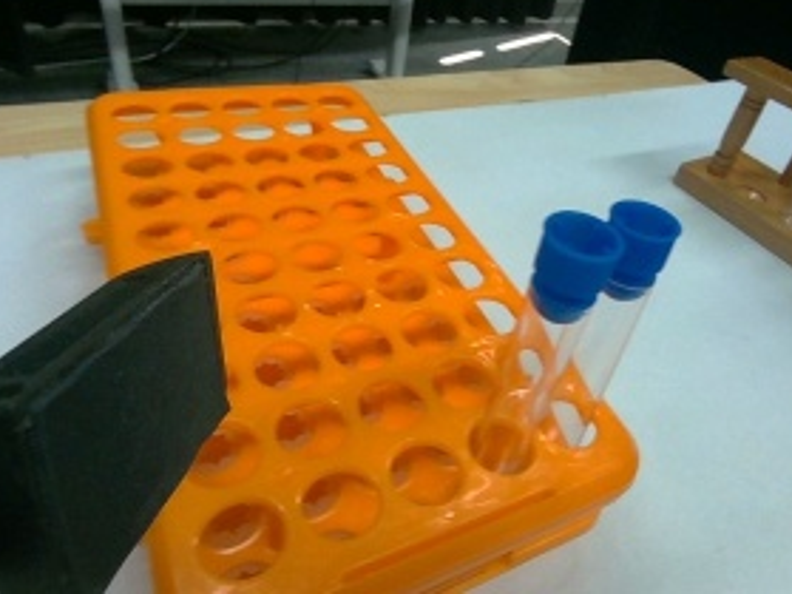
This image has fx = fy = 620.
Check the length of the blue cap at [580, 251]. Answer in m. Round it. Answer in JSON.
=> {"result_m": 0.02}
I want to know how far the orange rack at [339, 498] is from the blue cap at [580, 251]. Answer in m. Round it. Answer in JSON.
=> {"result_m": 0.09}
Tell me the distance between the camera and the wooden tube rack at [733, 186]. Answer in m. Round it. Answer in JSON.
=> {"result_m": 0.39}
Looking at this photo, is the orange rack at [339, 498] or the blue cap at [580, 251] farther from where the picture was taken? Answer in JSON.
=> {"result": "orange rack"}
